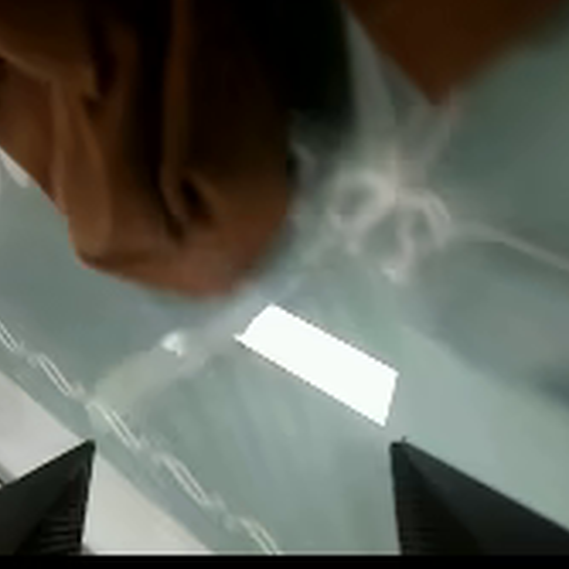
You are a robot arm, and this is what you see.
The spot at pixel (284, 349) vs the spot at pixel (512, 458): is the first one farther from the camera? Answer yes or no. Yes.
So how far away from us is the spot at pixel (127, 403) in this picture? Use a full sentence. The depth at the spot at pixel (127, 403) is 28.1 cm.
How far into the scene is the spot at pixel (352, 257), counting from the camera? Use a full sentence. Measured from the camera, the spot at pixel (352, 257) is 19.2 cm away.
